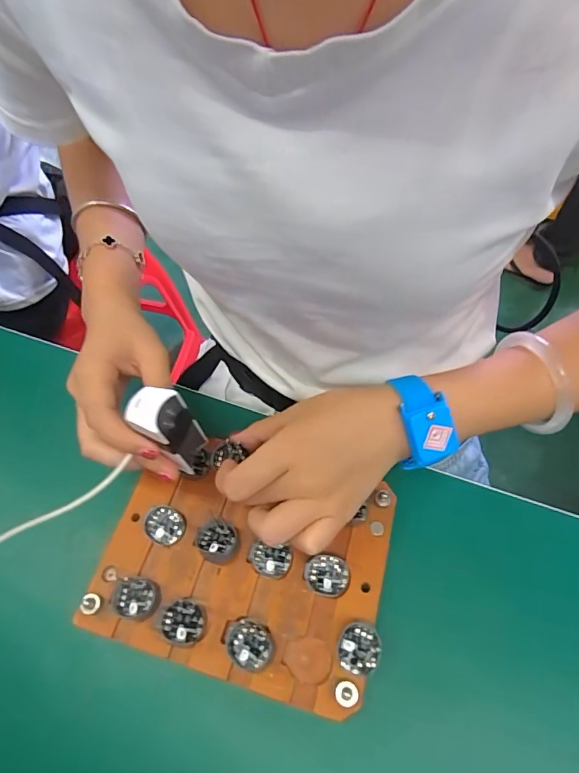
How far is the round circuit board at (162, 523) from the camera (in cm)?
31.8
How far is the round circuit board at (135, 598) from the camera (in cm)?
29.4
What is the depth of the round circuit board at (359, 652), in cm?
27.1
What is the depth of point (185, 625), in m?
0.283
